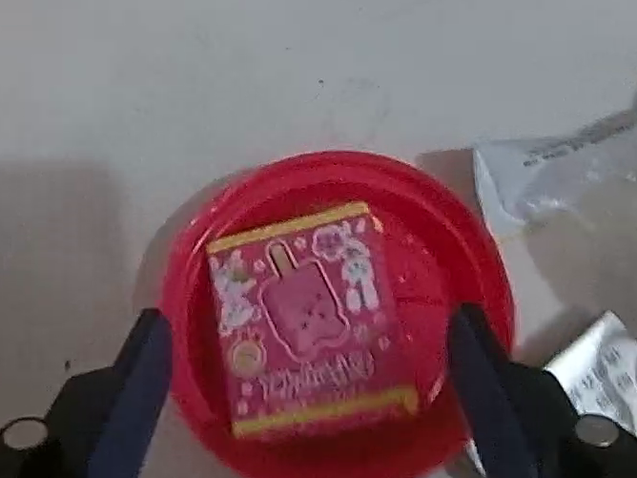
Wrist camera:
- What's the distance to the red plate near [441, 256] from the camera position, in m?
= 0.15
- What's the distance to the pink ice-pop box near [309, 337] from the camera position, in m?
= 0.13
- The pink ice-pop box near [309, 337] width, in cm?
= 4
